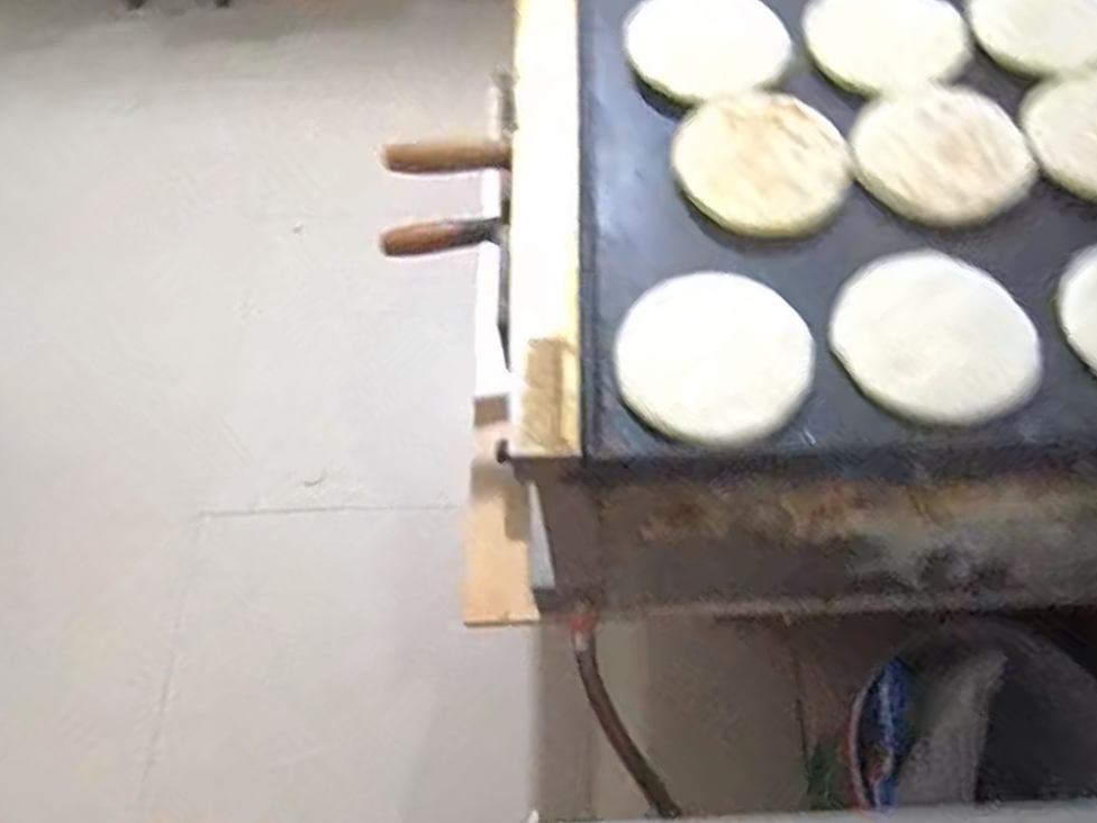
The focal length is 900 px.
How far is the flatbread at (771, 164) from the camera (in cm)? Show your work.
Edges: (670, 164), (852, 164)
Real span ≈ 13.5 cm
Span in the image = 852 − 670 = 182 px
Distance from the camera = focal length × real span / span in the image = 900 × 13.5 / 182 = 66.8 cm
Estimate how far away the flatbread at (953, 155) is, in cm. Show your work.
Edges: (852, 155), (1032, 155)
Real span ≈ 13.5 cm
Span in the image = 1032 − 852 = 180 px
Distance from the camera = focal length × real span / span in the image = 900 × 13.5 / 180 = 67.5 cm
